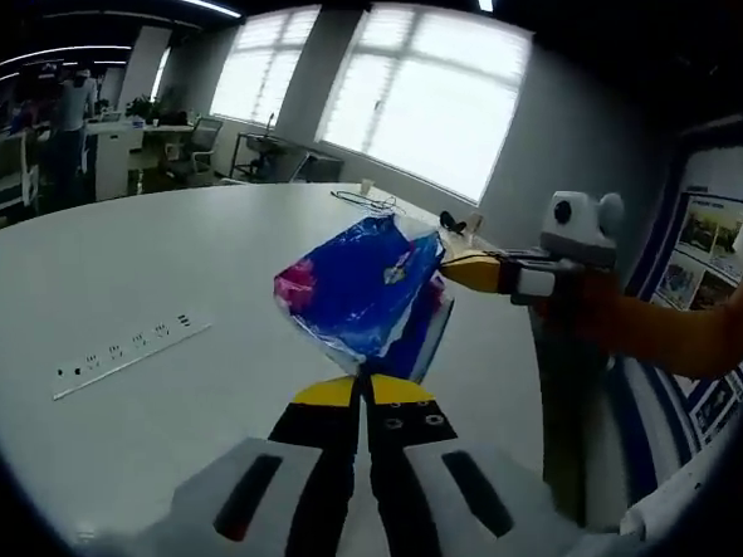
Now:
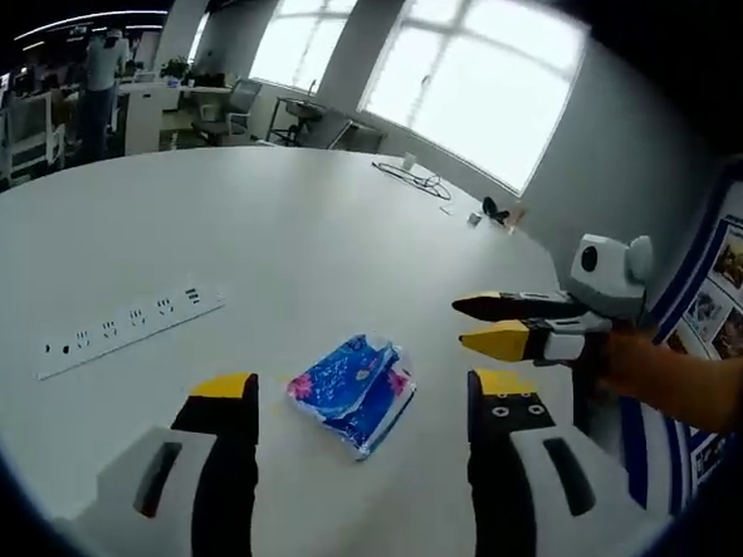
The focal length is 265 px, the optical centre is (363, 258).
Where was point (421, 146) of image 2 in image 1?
[378, 170]
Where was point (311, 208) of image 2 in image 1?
[276, 239]
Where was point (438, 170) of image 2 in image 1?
[394, 191]
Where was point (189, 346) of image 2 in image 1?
[186, 361]
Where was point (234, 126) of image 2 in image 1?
[198, 164]
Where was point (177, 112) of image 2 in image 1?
[142, 151]
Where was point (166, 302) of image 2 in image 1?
[162, 327]
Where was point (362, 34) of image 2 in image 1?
[316, 64]
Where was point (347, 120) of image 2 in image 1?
[306, 151]
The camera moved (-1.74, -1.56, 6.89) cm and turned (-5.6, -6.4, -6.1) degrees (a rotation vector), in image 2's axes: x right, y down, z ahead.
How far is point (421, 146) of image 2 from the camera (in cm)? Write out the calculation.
In image 1: (378, 170)
Lens distortion: too large to triangulate
Depth by eye ≈ 216.5 cm
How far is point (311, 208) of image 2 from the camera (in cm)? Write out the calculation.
In image 1: (276, 239)
Lens distortion: small
Without the rotation = (276, 239) rotated by (5.6, 6.4, 6.1) degrees = (311, 206)
Disparity in y = 206 - 208 = -2 px, too small to triangulate
Depth by eye ≈ 59.8 cm
